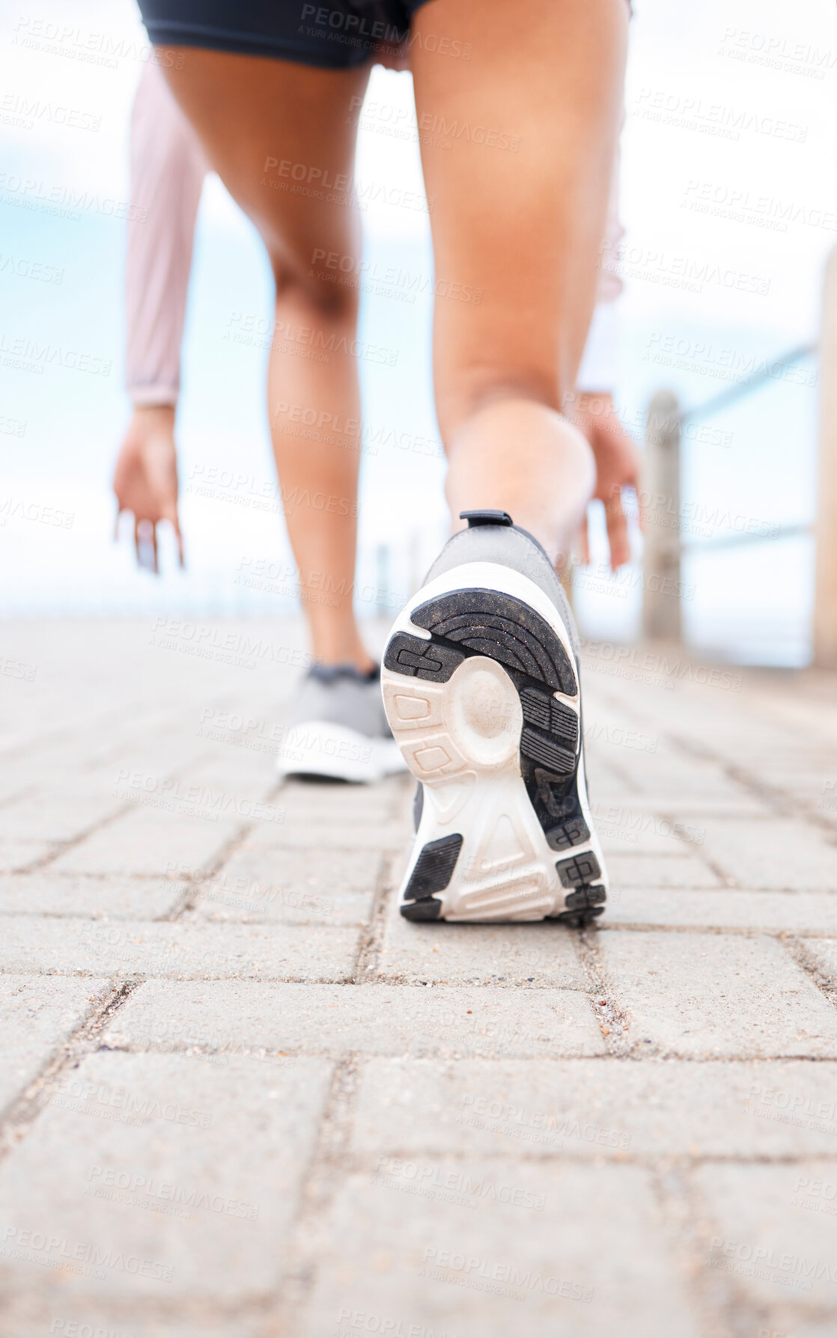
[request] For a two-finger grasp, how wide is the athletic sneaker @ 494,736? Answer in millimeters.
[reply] 87
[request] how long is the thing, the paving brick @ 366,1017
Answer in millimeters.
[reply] 205
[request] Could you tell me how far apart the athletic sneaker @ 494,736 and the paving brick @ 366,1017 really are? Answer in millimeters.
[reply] 147
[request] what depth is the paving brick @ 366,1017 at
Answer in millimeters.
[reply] 615
